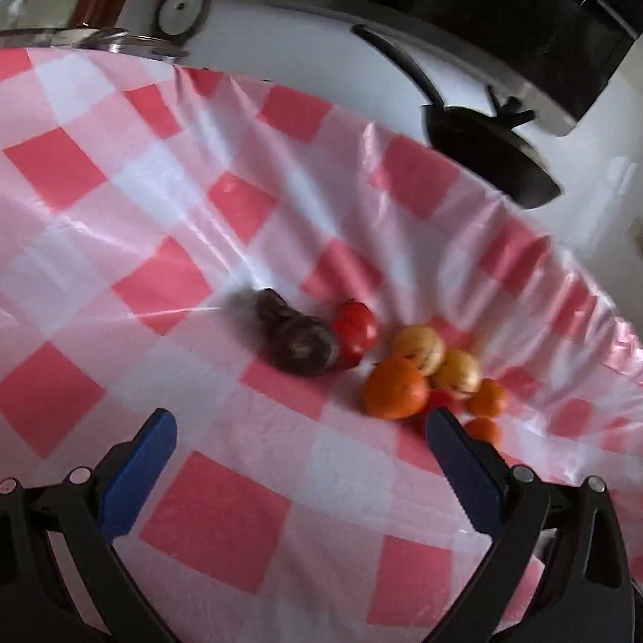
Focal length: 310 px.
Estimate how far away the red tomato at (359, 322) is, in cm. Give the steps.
Physical size ≈ 3.7 cm
Opposite edges: (339, 309), (377, 335)
Size in the image = √((377 - 339)² + (335 - 309)²) = 46 px
Depth = focal length · physical size / size in the image = 310 · 3.7 / 46 = 24.9 cm
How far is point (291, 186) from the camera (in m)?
0.232
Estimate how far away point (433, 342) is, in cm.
23.1
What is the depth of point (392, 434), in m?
0.196
